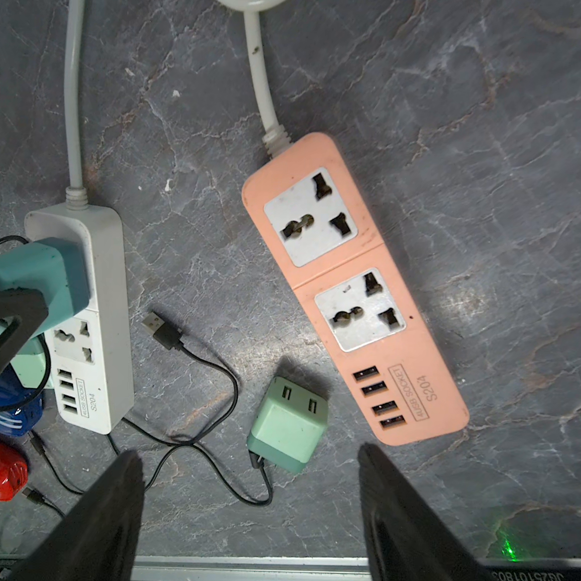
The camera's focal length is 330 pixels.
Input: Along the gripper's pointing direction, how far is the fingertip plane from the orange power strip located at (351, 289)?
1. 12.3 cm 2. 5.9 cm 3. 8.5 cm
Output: 3. 8.5 cm
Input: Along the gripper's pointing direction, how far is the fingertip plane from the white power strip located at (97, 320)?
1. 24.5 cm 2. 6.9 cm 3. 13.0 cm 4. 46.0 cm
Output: 3. 13.0 cm
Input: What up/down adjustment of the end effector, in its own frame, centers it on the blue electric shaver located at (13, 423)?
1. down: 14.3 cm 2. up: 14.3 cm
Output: 1. down: 14.3 cm
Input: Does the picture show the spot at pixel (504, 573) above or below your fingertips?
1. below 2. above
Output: 1. below
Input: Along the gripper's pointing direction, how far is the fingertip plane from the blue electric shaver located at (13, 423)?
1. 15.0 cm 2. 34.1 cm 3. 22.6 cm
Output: 1. 15.0 cm
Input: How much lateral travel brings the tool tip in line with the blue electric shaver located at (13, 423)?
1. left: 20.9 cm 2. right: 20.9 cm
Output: 1. left: 20.9 cm
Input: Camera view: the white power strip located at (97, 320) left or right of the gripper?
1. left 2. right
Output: 1. left
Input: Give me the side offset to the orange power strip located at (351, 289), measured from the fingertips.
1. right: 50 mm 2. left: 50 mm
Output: 1. right: 50 mm
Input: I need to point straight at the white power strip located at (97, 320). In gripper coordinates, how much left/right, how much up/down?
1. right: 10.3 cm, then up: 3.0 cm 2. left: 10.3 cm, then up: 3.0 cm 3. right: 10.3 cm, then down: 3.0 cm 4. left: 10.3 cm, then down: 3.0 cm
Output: 4. left: 10.3 cm, then down: 3.0 cm
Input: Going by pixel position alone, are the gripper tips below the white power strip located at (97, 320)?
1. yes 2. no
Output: 1. yes
